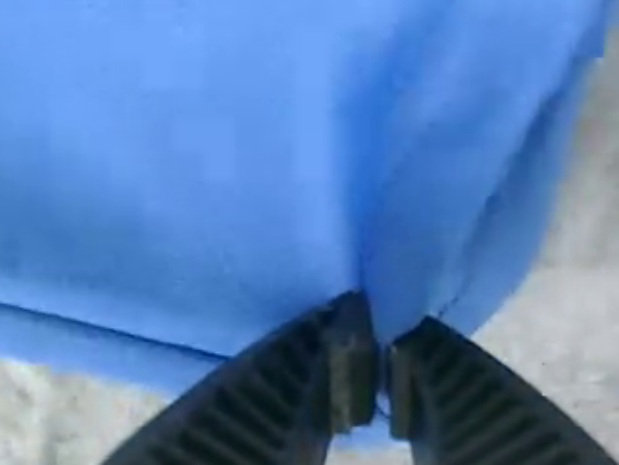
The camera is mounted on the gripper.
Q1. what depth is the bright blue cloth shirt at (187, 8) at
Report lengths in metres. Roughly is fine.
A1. 0.14

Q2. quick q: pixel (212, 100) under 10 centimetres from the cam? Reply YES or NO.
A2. NO

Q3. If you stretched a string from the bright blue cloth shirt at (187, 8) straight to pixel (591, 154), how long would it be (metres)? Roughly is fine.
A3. 0.07

